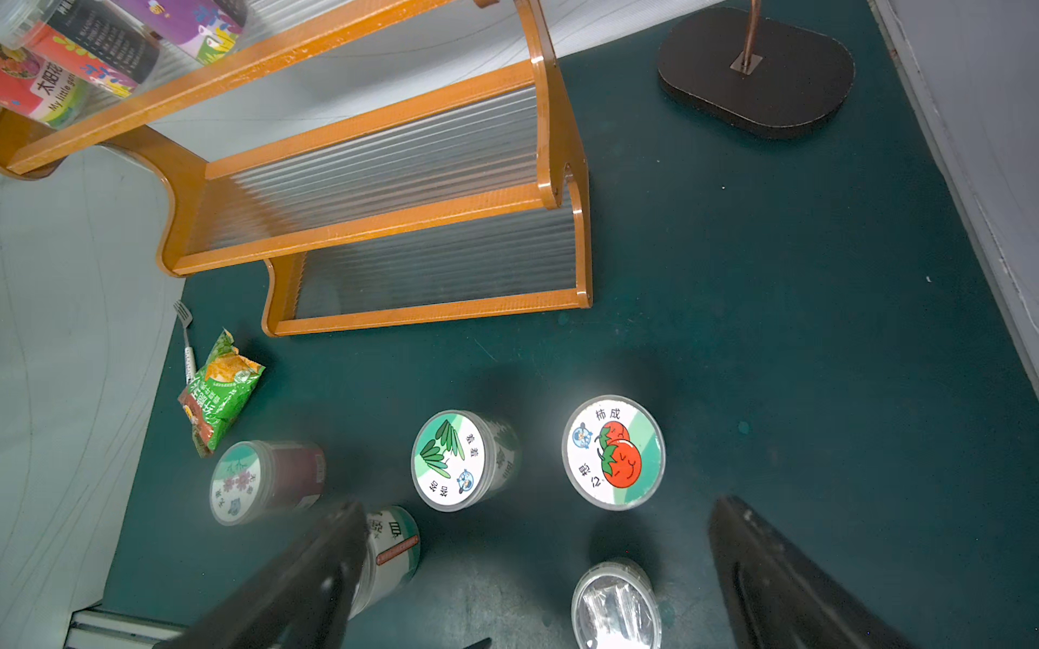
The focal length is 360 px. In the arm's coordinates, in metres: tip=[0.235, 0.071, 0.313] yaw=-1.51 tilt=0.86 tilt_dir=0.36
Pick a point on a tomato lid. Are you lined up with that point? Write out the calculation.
Tomato lid: at (615, 452)
Spot straight below the gripper: (622, 479)
Error right in the picture ~ -0.005 m
Error up in the picture ~ 0.019 m
Picture right, in the arm's axes = (cos(yaw), sin(yaw)) = (cos(-1.51), sin(-1.51)) = (0.061, -0.998)
Picture up, in the arm's axes = (-sin(yaw), cos(yaw)) = (0.998, 0.061)
Move = error right * picture right + error up * picture up = -0.005 * (0.061, -0.998) + 0.019 * (0.998, 0.061) = (0.019, 0.006) m
New position = tip + move = (0.235, 0.071) + (0.019, 0.006) = (0.254, 0.077) m
Distance to move = sqrt(0.019**2 + 0.006**2) = 0.01992 m
Lined up (within 0.02 m)? 0.01992 < 0.02, so yes
